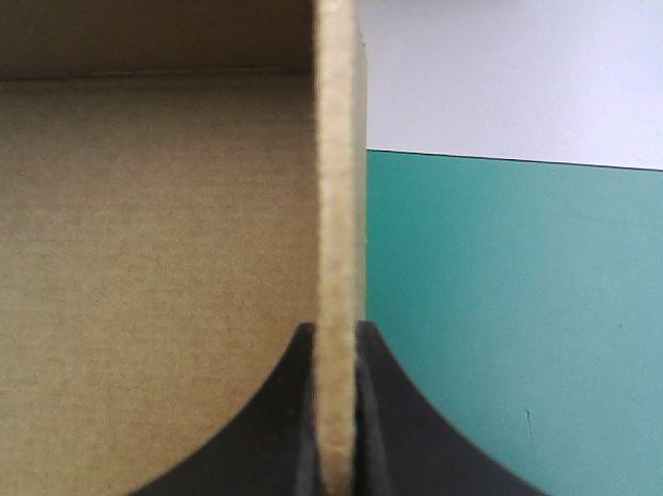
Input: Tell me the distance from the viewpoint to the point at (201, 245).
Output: 17.5 cm
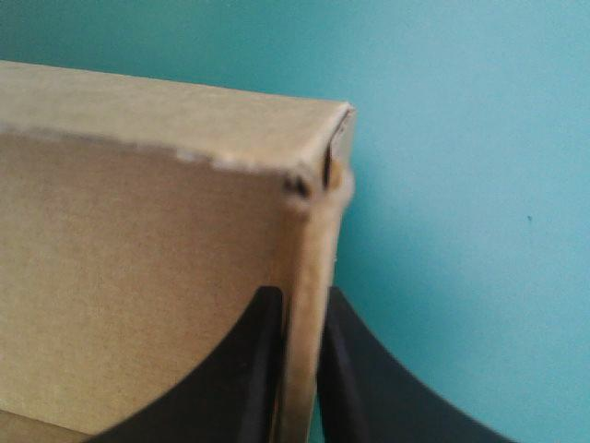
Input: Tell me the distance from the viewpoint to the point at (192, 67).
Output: 23.6 cm
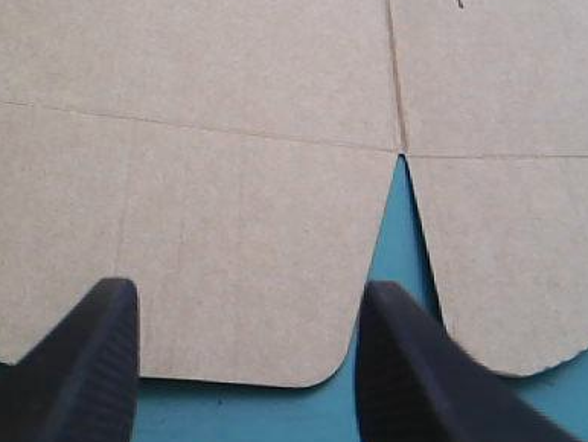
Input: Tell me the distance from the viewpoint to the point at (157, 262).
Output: 26.8 cm
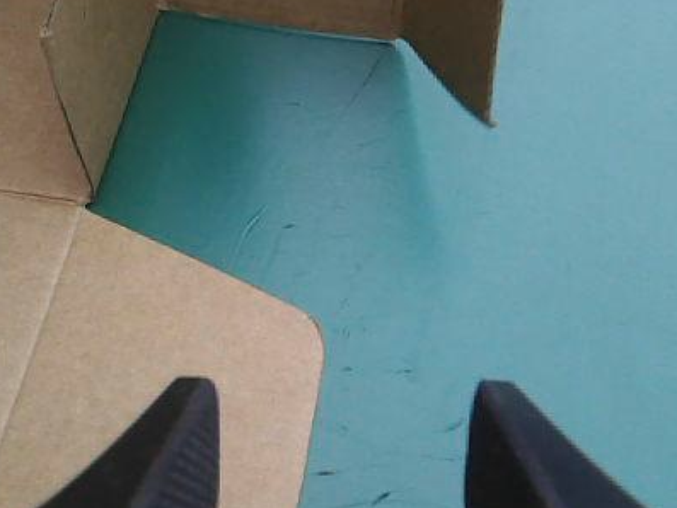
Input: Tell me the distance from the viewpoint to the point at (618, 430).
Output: 27.4 cm
